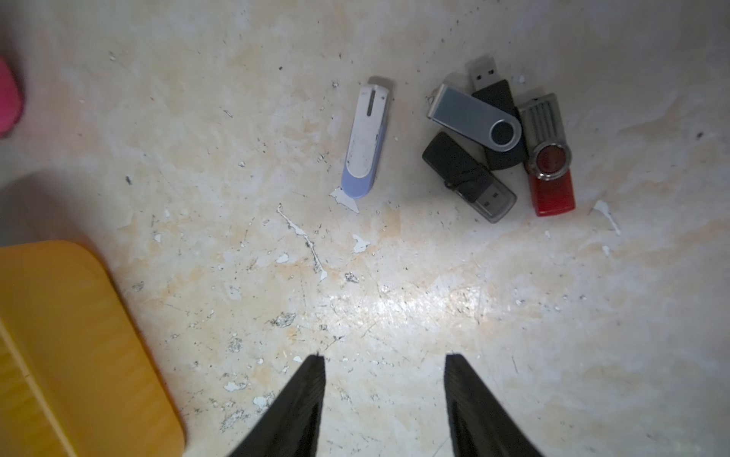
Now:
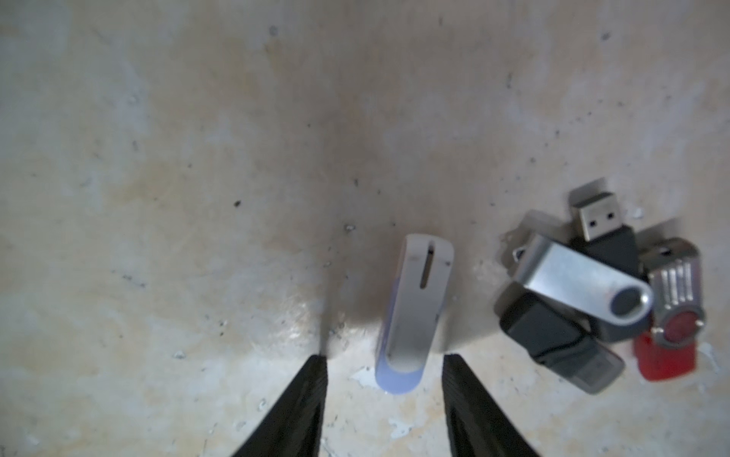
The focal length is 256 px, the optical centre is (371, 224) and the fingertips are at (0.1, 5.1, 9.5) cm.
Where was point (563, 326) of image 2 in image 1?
[465, 158]
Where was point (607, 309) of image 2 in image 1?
[489, 137]
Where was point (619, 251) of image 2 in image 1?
[498, 96]
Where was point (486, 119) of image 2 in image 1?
[412, 14]
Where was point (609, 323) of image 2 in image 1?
[493, 150]
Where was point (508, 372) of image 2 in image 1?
[434, 206]
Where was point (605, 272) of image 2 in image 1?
[486, 108]
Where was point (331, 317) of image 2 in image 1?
[322, 146]
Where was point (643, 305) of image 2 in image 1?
[514, 134]
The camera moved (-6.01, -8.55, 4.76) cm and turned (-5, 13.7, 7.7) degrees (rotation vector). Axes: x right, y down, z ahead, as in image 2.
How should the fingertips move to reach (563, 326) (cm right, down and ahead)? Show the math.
In image 1: (465, 158)
Lens distortion: small
With the camera's turn undone = (465, 158) rotated by (5, -13.7, -7.7) degrees = (391, 130)
Parallax in y = 130 − 326 = -196 px
Pixels from centre = 130 − 224 = -94 px
Depth = (focal length × move down − pixels from centre × move ahead) / parallax = (256 × (-8.55) − (-94) × 4.76) / (-196) = (-2188.8 − (-447.44)) / (-196) = -1741.36 / (-196) = 8.9 cm
Right of the camera ≈ 6.7 cm
Down from the camera ≈ 3.3 cm
Offset = (right, down, depth) − fingertips = (6.7, 3.3, 8.9) − (0.1, 5.1, 9.5) = (6.6, -1.8, -0.6) cm
Would closing now pinch that exact spot? no
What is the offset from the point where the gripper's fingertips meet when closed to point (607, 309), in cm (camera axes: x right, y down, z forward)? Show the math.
In image 1: (489, 137)
Lens distortion: small
With the camera's turn undone = (489, 137) rotated by (5, -13.7, -7.7) degrees = (411, 108)
Parallax in y = 108 − 309 = -201 px
Pixels from centre = 108 − 224 = -116 px
Depth = (focal length × move down − pixels from centre × move ahead) / parallax = (256 × (-8.55) − (-116) × 4.76) / (-201) = (-2188.8 − (-552.16)) / (-201) = -1636.64 / (-201) = 8.1 cm
Right of the camera ≈ 7.4 cm
Down from the camera ≈ 2.5 cm
Offset = (right, down, depth) − fingertips = (7.4, 2.5, 8.1) − (0.1, 5.1, 9.5) = (7.3, -2.6, -1.4) cm
Would closing now pinch that exact spot? no
